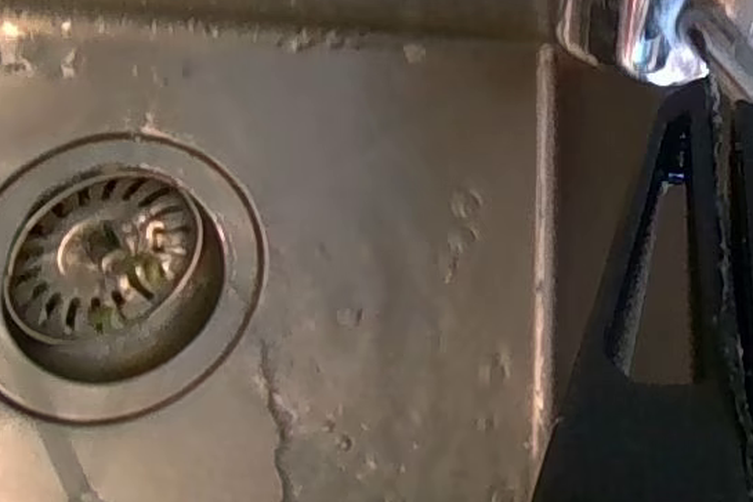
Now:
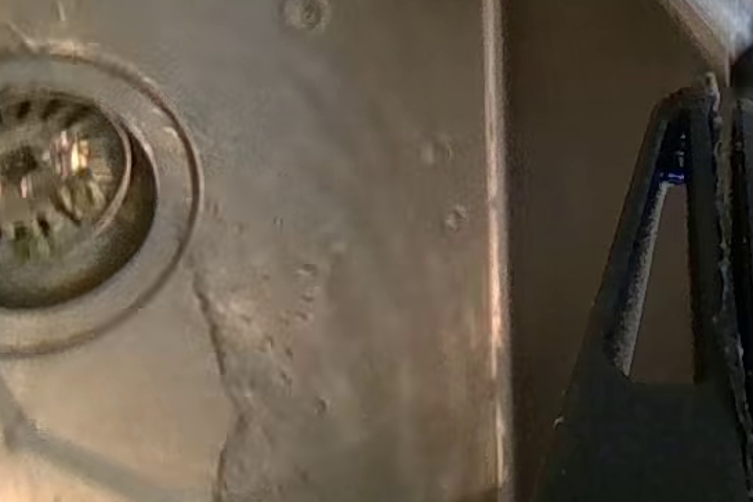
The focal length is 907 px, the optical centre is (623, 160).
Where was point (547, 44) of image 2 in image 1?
[598, 131]
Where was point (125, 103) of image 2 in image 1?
[201, 181]
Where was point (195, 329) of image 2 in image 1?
[252, 403]
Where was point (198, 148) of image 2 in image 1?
[264, 225]
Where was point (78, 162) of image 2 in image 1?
[153, 238]
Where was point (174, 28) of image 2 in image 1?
[251, 113]
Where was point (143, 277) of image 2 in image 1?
[208, 350]
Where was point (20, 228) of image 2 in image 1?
[95, 302]
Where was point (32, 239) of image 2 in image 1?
[106, 313]
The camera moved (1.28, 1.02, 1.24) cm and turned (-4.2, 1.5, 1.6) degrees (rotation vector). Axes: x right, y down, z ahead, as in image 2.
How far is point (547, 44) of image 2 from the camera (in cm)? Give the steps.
Match in image 1: (598, 131)
Lens distortion: small
Without the rotation = (598, 131) rotated by (4.2, -1.5, -1.6) degrees = (572, 65)
Disparity in x = 572 - 547 = 25 px
Pixels from centre = 572 - 623 = -51 px
Depth = (focal length * move right - pixels from centre * move ahead) / disparity = (907 * 1.28 - (-51) * 1.24) / 25 = (1160.96 - (-63.24)) / 25 = 1224.2 / 25 = 49.0 cm
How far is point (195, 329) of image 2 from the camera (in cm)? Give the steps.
Match in image 1: (252, 403)
Lens distortion: small
Without the rotation = (252, 403) rotated by (4.2, -1.5, -1.6) degrees = (237, 346)
Disparity in x = 237 - 195 = 42 px
Pixels from centre = 237 - 623 = -386 px
Depth = (focal length * move right - pixels from centre * move ahead) / disparity = (907 * 1.28 - (-386) * 1.24) / 42 = (1160.96 - (-478.64)) / 42 = 1639.6 / 42 = 39.0 cm
